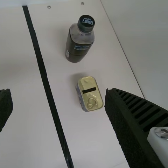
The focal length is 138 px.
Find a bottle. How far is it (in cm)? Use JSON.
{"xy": [78, 43], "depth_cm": 36.0}
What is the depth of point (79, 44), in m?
0.362
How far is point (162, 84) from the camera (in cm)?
40.1
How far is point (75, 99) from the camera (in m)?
0.433
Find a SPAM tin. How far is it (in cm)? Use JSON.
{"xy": [88, 94], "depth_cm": 39.7}
